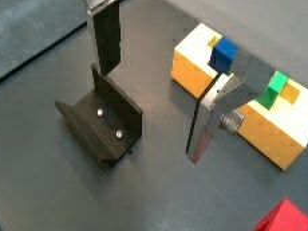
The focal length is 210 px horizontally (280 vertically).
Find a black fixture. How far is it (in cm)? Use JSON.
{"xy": [101, 119], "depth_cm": 36.7}
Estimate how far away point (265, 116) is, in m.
0.308
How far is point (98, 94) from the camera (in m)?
0.392
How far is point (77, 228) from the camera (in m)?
0.294
